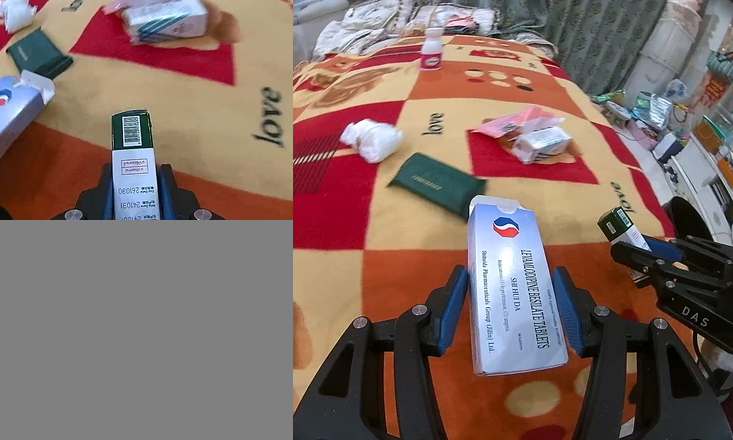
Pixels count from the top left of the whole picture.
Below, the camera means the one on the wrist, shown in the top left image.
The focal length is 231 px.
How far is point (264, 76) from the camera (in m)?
0.17
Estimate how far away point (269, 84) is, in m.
0.17
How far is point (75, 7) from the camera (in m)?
0.27
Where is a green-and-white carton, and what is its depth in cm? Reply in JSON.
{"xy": [135, 184], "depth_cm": 9.4}
